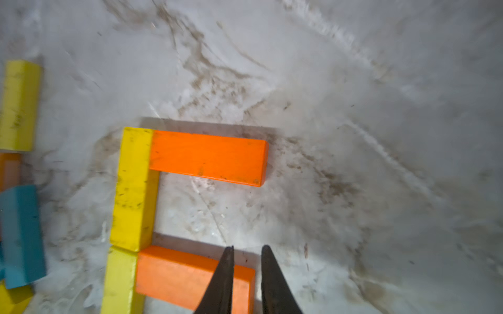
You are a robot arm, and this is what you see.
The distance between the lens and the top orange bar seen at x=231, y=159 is 0.119m.
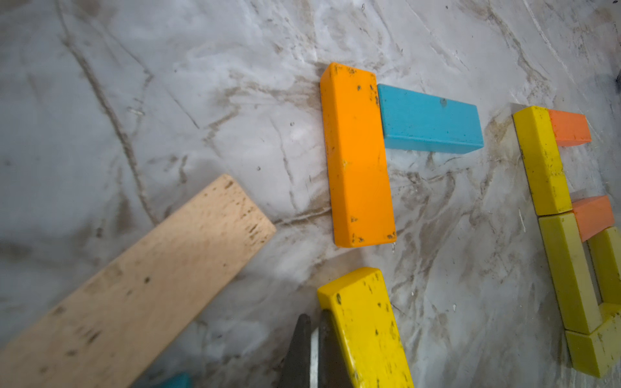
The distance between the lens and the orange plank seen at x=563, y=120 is 0.213m.
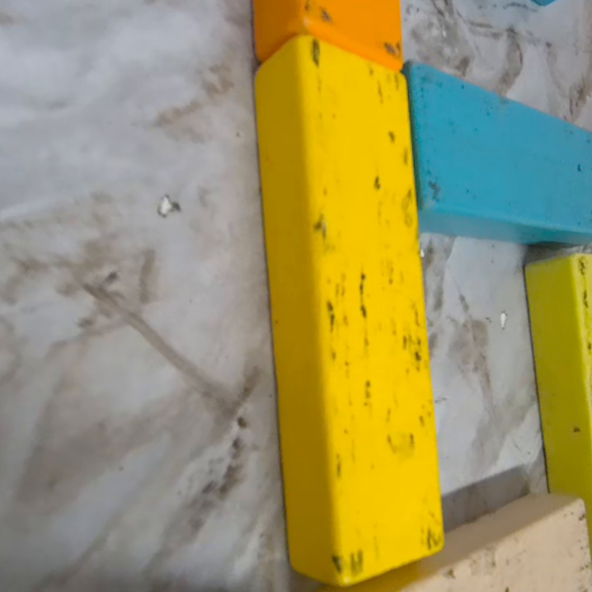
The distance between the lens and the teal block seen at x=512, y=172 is 0.135m.
